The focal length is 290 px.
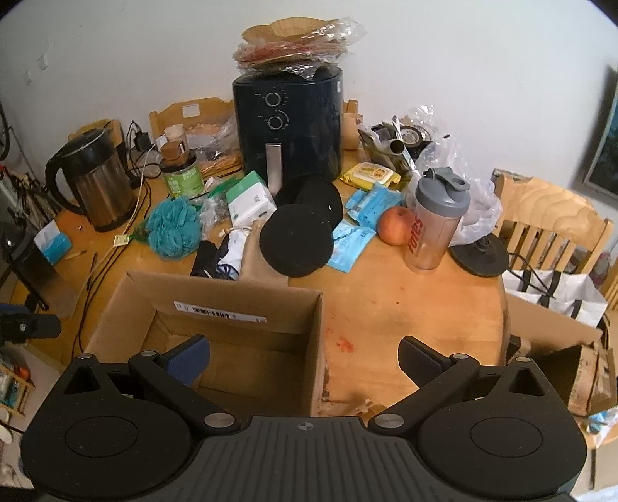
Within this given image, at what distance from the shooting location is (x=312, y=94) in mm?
521

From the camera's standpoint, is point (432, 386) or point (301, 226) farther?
point (301, 226)

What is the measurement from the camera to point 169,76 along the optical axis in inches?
33.38

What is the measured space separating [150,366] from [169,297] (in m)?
0.303

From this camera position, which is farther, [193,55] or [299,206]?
[193,55]

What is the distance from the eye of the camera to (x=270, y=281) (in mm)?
491

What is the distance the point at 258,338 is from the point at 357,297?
19.3 centimetres

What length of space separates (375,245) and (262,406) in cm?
37.3

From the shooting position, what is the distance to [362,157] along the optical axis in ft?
2.654

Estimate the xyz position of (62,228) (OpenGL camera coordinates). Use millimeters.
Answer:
(-801, 133, -697)

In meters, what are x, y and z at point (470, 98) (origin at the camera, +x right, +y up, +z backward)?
(0.543, 0.560, -0.717)

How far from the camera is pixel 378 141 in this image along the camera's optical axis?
61.3 cm

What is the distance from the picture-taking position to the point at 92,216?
0.623 metres

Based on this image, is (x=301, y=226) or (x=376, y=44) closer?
(x=301, y=226)

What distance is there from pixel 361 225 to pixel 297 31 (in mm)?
432

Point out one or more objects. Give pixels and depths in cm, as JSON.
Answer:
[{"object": "bare wooden table", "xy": [406, 309], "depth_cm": 47.6}]

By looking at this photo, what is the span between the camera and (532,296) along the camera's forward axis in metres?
0.526

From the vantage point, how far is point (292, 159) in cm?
62.3
